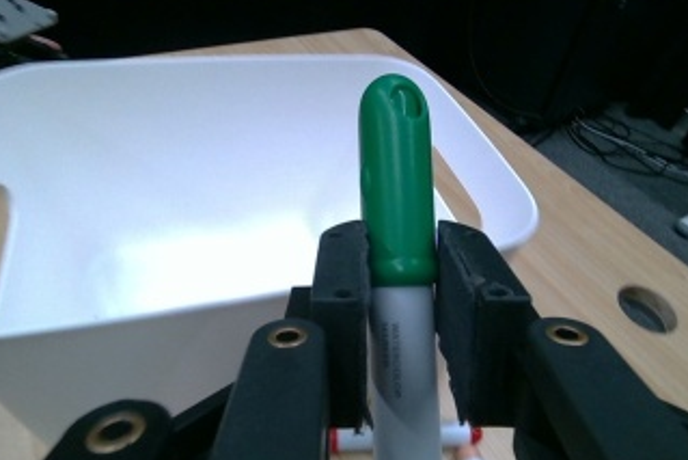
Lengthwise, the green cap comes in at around 4.8 centimetres.
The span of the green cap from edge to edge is 1.6 centimetres.
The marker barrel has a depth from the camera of 9.4 centimetres.
